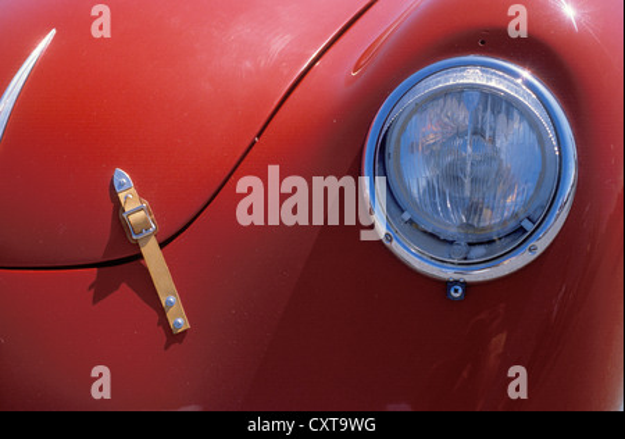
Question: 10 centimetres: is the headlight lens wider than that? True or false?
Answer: true

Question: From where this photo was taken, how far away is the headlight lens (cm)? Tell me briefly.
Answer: The range from the camera to the headlight lens is 114.5 centimetres.

